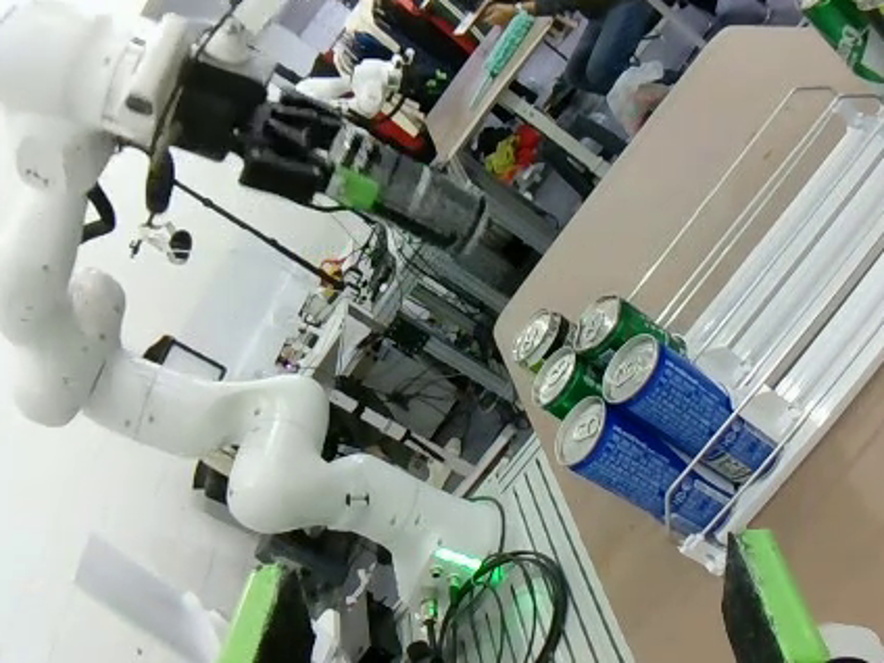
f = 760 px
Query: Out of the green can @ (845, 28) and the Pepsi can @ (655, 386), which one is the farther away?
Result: The green can
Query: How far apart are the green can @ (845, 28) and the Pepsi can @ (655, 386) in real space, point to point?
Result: Around 36.7 cm
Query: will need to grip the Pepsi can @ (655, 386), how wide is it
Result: Around 4.8 cm
